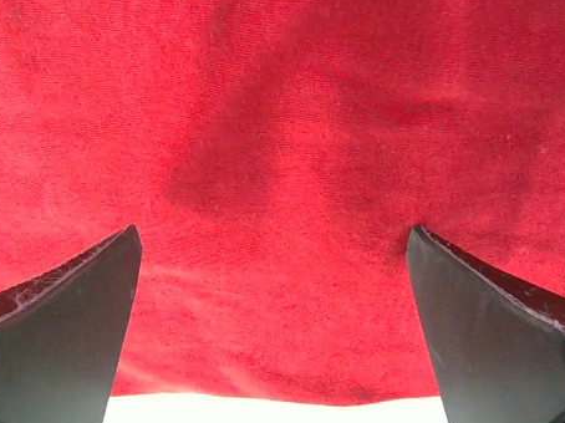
Along the direction of approach, how far does the red cloth at (275, 72) lie ahead of the tips, in mm? Reply in plain English.
Answer: The red cloth at (275, 72) lies ahead of the gripper tips, along the gripper axis, by 25mm.
